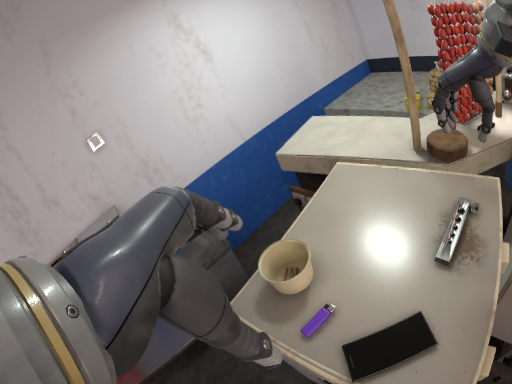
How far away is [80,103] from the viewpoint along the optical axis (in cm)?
108.2

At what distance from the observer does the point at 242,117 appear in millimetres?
1725

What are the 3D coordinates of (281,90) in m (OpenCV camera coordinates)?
(0.202, -0.804, 1.871)

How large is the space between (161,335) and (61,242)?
823 millimetres

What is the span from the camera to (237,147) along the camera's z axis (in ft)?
5.772

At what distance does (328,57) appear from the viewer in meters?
2.105

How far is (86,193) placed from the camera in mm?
1215

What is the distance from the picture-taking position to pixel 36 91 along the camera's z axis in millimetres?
903

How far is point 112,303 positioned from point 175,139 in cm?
153.2

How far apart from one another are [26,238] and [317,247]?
1558mm

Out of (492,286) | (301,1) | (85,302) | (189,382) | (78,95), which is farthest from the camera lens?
(301,1)

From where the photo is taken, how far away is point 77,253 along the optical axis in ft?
0.221

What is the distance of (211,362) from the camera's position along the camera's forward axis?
48.07 inches

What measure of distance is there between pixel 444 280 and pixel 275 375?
3.483ft

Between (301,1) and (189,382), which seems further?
(301,1)

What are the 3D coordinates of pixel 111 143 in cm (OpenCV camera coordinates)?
(-82.3, -27.6, 124.8)

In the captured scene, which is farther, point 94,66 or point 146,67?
point 146,67

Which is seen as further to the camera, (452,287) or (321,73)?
(321,73)

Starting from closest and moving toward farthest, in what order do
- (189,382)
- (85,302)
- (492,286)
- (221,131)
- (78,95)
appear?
(85,302) < (492,286) < (78,95) < (189,382) < (221,131)

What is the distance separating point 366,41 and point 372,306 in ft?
9.630

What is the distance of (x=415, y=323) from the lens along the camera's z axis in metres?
0.320

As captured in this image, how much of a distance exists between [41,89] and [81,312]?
1521 mm

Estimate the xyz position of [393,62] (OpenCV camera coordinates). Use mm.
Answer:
(1542, -1453, 2261)
